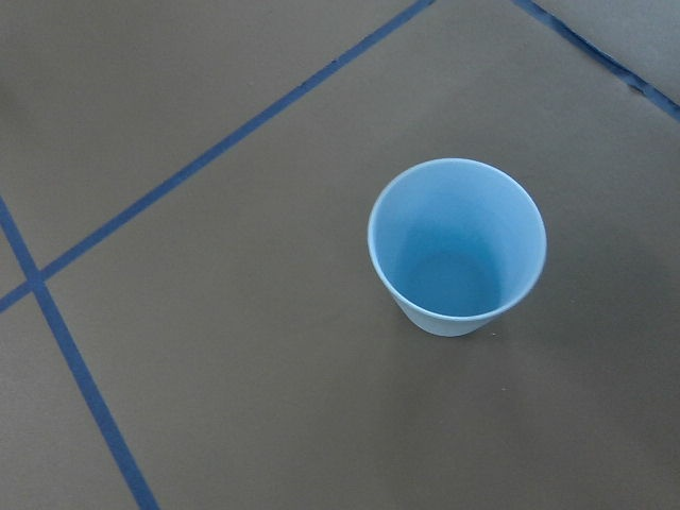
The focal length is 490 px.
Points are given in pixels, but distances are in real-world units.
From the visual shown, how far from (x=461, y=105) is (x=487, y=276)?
129 millimetres

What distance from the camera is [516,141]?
32.2cm

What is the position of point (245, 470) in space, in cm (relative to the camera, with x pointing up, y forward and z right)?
(-11.9, 27.6, -5.3)

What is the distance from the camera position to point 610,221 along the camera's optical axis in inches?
11.53

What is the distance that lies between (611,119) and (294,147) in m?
0.209

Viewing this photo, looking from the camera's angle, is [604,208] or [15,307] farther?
[15,307]

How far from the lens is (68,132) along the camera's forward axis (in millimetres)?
386

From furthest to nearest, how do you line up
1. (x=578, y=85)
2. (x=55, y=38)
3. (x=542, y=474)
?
(x=55, y=38) > (x=578, y=85) > (x=542, y=474)

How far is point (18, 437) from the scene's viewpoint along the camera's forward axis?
0.996ft

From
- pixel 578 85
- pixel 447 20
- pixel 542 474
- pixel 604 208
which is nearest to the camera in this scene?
pixel 542 474

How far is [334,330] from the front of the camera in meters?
0.297

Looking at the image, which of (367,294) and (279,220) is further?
(279,220)

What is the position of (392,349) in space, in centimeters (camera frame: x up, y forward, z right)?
(-5.3, 28.7, 3.0)

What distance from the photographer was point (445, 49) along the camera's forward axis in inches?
14.09

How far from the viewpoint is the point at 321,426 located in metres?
0.278

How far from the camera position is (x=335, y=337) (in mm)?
295

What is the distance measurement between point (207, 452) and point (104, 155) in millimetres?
232

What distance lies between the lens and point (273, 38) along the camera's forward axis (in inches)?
15.24

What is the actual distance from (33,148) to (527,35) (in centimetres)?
38.2

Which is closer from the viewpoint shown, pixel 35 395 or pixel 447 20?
pixel 35 395

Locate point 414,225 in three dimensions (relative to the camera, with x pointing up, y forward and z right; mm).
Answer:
(18, 270, 41)

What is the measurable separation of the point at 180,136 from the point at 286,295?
154mm

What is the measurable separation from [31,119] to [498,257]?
0.376m
